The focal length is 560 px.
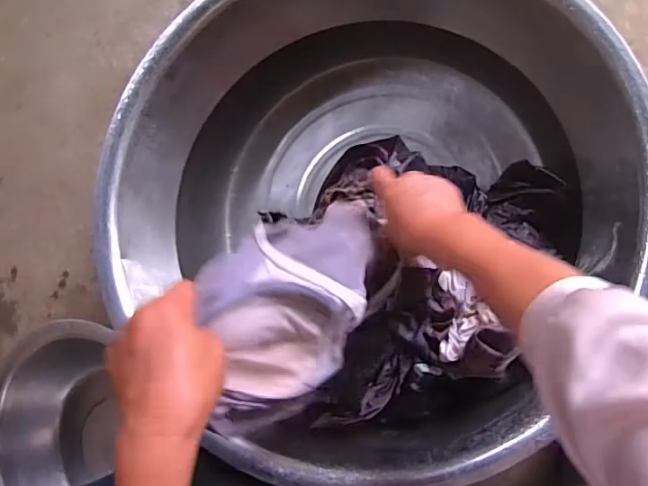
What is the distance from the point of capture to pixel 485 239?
17.49 inches

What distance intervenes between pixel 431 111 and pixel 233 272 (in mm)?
431

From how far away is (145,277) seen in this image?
2.204ft

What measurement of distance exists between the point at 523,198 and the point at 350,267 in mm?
272

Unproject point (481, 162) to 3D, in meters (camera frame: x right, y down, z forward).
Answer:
(0.207, -0.107, 0.710)

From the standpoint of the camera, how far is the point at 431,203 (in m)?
0.52

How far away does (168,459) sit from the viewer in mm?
287

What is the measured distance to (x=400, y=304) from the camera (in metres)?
0.61

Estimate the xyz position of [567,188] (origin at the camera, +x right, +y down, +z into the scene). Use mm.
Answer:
(306, -71, 652)

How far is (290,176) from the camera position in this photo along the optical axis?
2.535 feet

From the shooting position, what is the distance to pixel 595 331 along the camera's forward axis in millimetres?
302

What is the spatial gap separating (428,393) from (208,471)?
0.26 metres

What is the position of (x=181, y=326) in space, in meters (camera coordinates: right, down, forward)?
(-0.091, 0.052, 0.342)

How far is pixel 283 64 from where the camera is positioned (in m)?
0.76

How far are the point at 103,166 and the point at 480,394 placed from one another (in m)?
0.53

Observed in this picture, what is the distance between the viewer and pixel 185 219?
2.465ft
